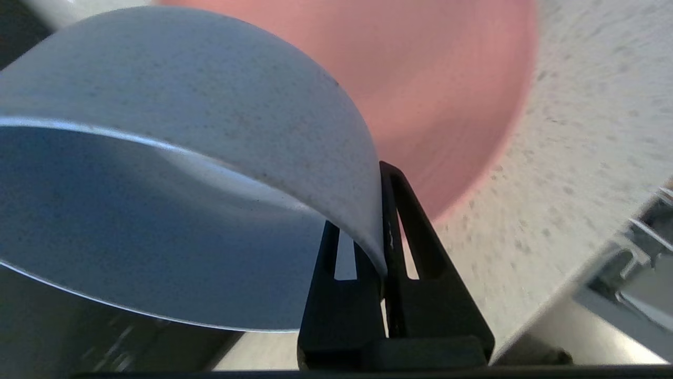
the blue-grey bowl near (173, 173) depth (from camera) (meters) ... 0.16
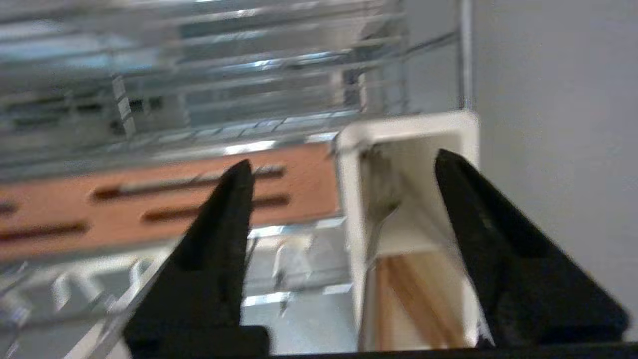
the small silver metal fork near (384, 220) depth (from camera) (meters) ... 0.23
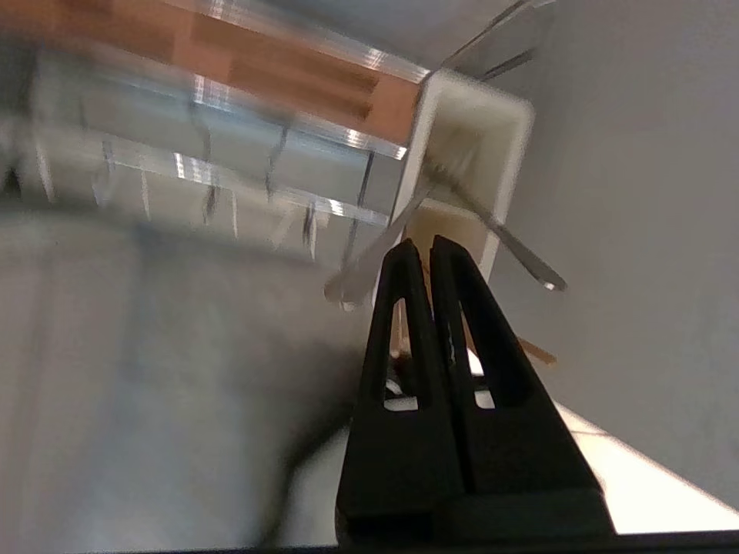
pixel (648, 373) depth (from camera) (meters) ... 0.24
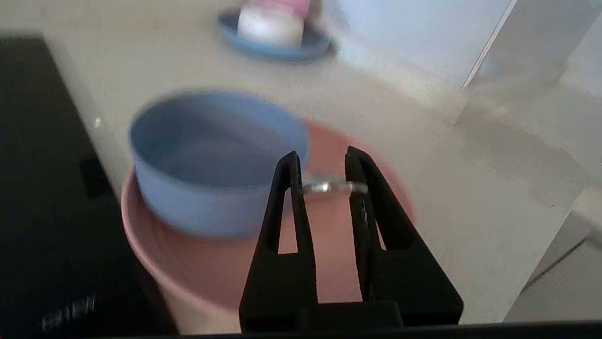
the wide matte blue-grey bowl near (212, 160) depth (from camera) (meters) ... 0.23
